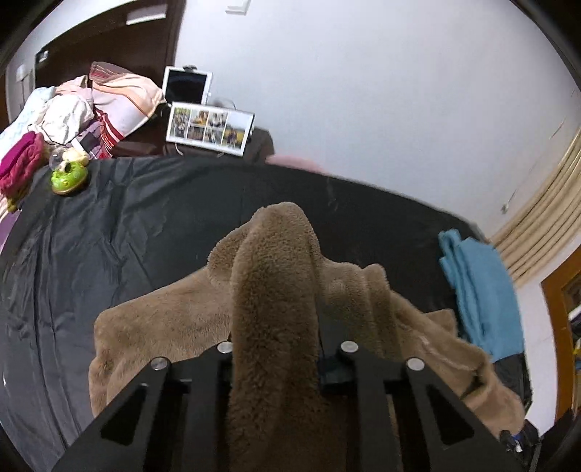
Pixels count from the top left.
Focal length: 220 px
From the camera's viewpoint, the farther of the tablet at (186,87) and the spot at pixel (357,119) is the spot at pixel (357,119).
From the camera's viewpoint, the farther of the spot at pixel (243,177) and the spot at pixel (326,86) is the spot at pixel (326,86).
From the camera's viewpoint, the farther of the spot at pixel (404,215) and the spot at pixel (290,383) is the spot at pixel (404,215).
